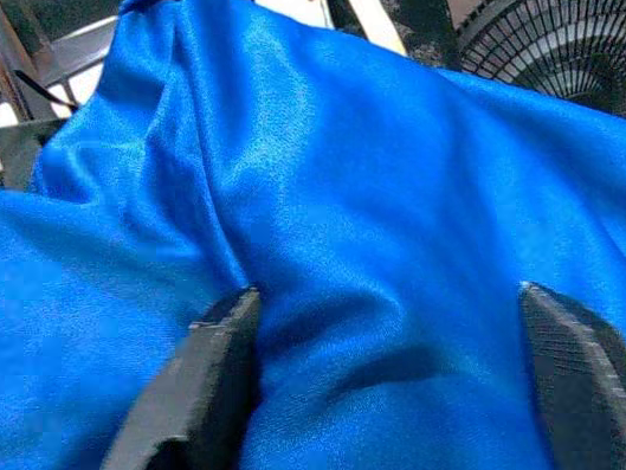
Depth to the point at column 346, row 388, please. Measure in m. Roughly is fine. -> About 0.08 meters
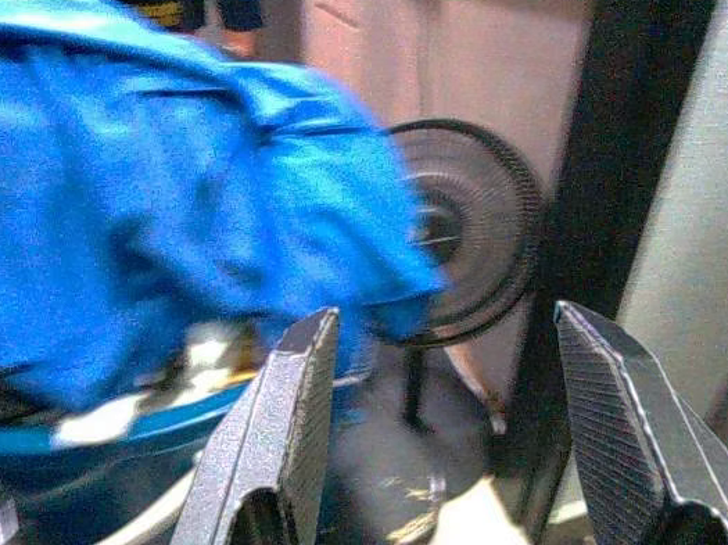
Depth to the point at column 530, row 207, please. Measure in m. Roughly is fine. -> About 0.74 meters
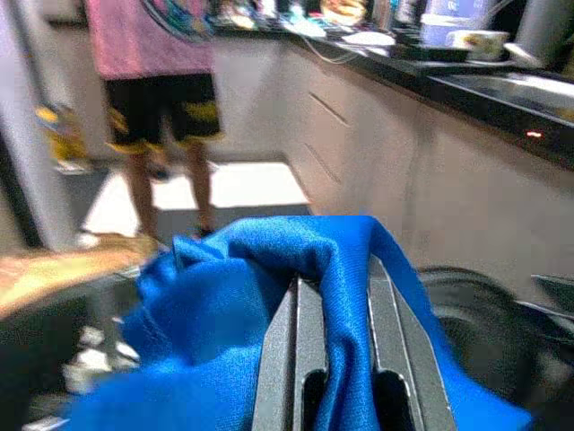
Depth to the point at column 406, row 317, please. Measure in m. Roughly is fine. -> About 0.08 meters
